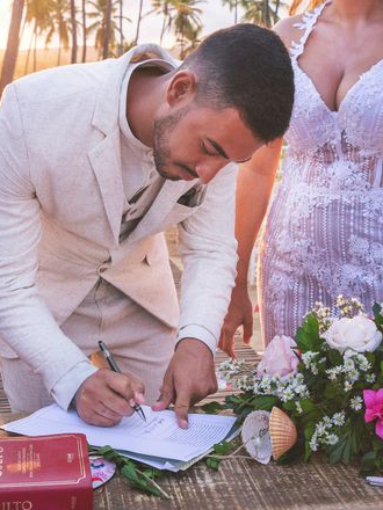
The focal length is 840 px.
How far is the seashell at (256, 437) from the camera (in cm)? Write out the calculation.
Edges: (257, 410), (260, 463)
Real size: about 11.4 cm
Size in pixels = sqrt((260 - 257)^2 + (463 - 410)^2) = 53 px
Depth = focal length * real size / size in pixels = 840 * 11.4 / 53 = 180.7 cm
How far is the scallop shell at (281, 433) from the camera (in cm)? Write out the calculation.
Edges: (273, 407), (280, 458)
Real size: about 10.6 cm
Size in pixels = sqrt((280 - 273)^2 + (458 - 407)^2) = 51 px
Depth = focal length * real size / size in pixels = 840 * 10.6 / 51 = 174.6 cm
